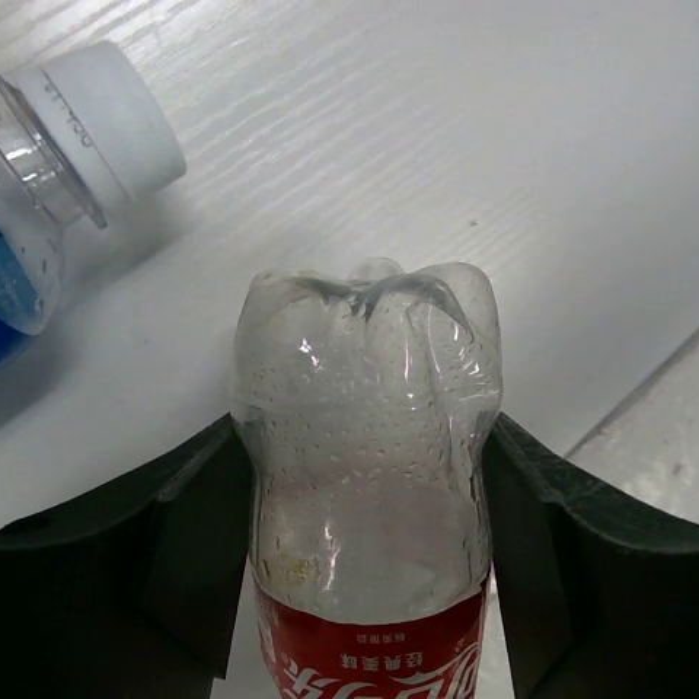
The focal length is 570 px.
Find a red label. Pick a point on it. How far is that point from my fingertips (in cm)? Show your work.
Where the fingertips would meet: at (370, 419), depth ≈ 14.9 cm
Red label: at (372, 657), depth ≈ 11.1 cm
Ahead = object depth - fingertip depth = 11.1 - 14.9 = -3.8 cm
Right of the fingertips ≈ 0.2 cm
Down from the fingertips ≈ 4.3 cm
Total distance = sqrt(ahead^2 + right^2 + down^2) = sqrt((-3.8)^2 + 0.2^2 + 4.3^2) = 5.7 cm
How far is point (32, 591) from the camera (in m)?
0.055
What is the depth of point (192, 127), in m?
0.152
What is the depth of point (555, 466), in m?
0.101
